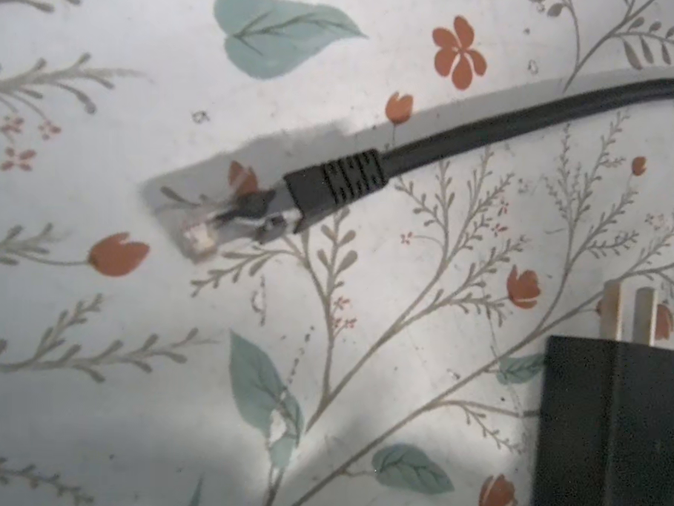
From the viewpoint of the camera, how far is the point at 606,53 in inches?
5.79

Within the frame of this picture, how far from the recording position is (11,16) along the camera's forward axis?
0.339ft

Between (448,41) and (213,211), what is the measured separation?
2.95 inches

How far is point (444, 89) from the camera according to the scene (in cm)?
12.9

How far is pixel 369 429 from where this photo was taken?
0.379ft

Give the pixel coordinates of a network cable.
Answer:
(339, 180)

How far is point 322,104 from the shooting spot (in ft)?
0.39

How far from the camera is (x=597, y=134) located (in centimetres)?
14.4

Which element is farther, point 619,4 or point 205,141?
point 619,4

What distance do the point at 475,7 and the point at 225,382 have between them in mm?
109

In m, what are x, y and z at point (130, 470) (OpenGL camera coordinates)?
(-0.039, -0.040, -0.101)

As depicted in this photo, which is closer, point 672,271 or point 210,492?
point 210,492

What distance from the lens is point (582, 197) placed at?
0.14 meters

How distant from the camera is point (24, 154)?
10.2cm

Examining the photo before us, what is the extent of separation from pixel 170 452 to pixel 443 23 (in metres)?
0.11

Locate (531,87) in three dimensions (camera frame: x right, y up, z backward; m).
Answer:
(0.056, 0.043, -0.137)

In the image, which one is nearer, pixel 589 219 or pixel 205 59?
pixel 205 59
